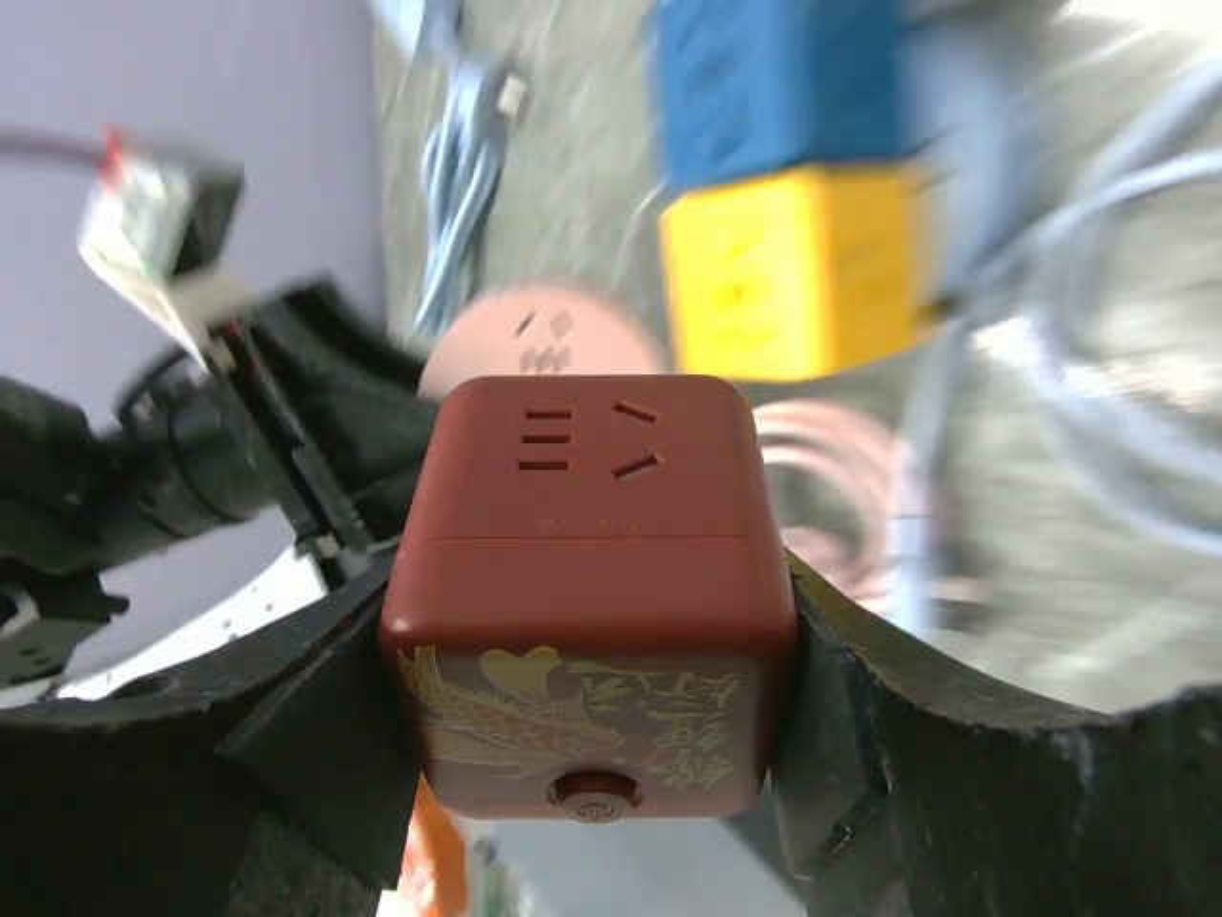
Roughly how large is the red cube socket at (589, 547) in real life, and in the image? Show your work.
Physical size ≈ 7.2 cm
Edge pixels: (589, 377), (589, 820)
Size in pixels = 820 − 377 = 443 px
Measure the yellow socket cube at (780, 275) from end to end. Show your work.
Physical size ≈ 7.9 cm
Edge pixels: (669, 288), (916, 261)
Size in pixels = √((916 − 669)² + (288 − 261)²) = 248 px
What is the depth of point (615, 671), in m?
0.096
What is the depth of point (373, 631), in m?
0.101
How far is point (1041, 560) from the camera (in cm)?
27.0
